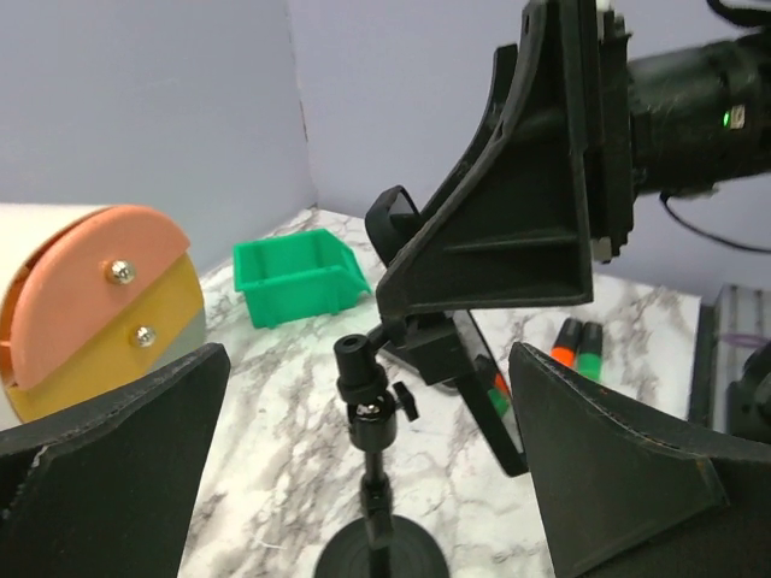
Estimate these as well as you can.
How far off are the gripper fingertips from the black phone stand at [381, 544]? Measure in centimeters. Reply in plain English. About 19.4 cm from the black phone stand.
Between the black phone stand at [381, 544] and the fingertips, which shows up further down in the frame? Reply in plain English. In the frame, the black phone stand at [381, 544] appears further down.
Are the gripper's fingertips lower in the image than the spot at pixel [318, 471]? No.
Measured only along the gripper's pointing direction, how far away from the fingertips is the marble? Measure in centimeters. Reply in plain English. Around 7.3 cm to go.
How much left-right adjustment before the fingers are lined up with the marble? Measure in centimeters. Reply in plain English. It comes to 10.1 cm left.
